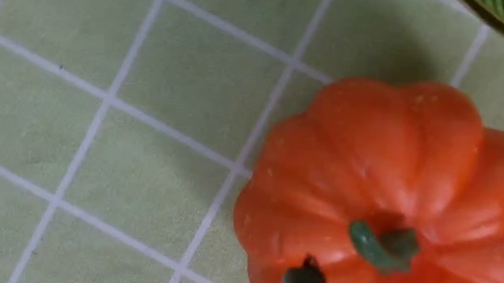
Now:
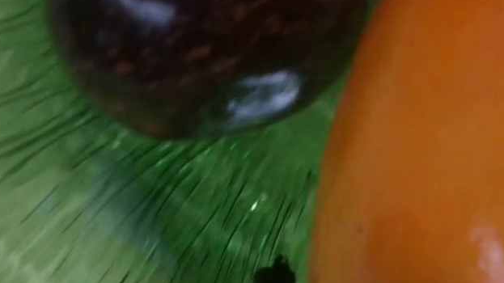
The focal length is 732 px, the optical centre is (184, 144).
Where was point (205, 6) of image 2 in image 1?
out of view
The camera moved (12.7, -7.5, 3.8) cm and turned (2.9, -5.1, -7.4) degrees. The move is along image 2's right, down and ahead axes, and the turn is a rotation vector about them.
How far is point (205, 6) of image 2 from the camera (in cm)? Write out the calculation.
In image 1: out of view, so can't triangulate
Depth by eye ≈ 13.2 cm
